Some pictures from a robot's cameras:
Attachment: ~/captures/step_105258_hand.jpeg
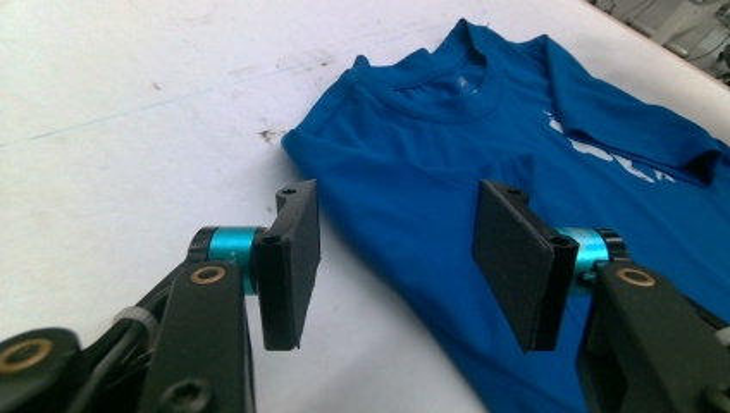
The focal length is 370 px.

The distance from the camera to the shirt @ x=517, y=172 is 21.0 cm.
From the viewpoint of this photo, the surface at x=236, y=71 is 20.4 cm away.
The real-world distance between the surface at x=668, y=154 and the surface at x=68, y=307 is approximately 36.0 cm.
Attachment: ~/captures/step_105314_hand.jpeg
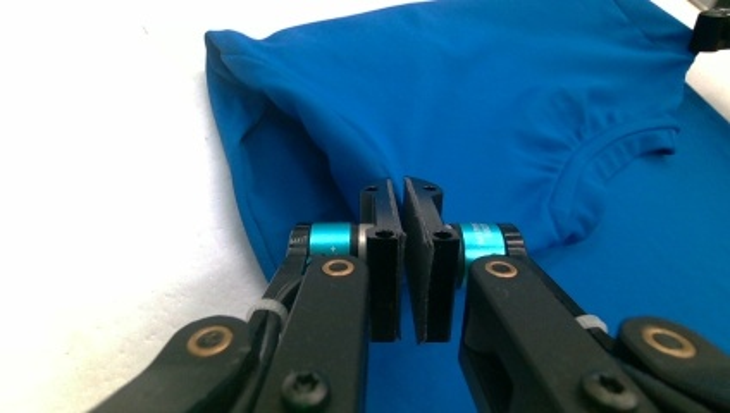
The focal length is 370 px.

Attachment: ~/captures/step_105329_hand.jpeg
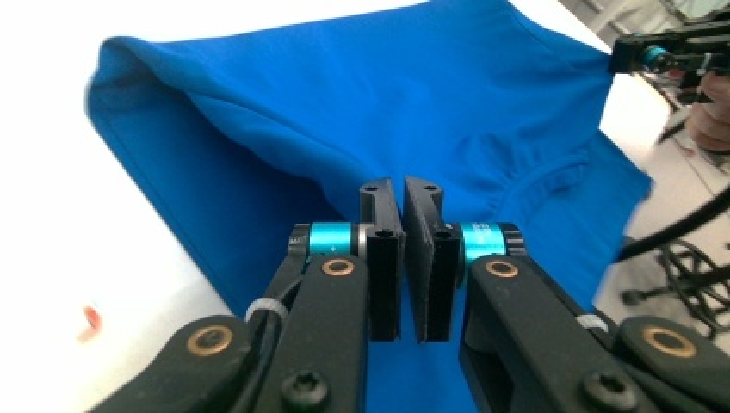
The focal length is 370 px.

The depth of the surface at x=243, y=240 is 15.7 cm.
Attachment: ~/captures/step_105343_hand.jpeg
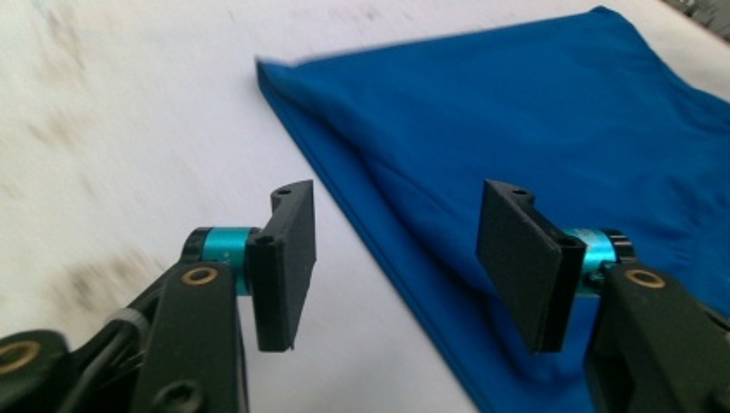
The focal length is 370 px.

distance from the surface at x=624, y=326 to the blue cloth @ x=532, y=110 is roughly 21.2 cm
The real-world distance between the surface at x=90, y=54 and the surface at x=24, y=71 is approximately 2.7 cm.
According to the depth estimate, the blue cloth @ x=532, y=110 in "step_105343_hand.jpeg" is 24.5 cm from the camera.
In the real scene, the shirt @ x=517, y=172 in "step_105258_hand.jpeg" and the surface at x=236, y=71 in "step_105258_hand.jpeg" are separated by 16.6 cm, point to point.
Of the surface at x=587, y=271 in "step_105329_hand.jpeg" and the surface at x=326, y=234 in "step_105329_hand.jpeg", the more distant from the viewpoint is the surface at x=587, y=271 in "step_105329_hand.jpeg".
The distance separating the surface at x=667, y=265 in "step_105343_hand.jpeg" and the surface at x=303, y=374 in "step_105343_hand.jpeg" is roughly 19.4 cm.
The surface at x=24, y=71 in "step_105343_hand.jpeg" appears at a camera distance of 15.9 cm.
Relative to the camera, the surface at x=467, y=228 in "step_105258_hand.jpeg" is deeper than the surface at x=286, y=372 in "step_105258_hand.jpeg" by 5.8 cm.
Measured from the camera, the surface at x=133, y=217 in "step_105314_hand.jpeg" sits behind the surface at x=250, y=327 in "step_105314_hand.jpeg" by 5.4 cm.
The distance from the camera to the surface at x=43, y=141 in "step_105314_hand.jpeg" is 11.7 cm.
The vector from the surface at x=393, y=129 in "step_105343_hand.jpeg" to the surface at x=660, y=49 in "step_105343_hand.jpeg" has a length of 39.2 cm.
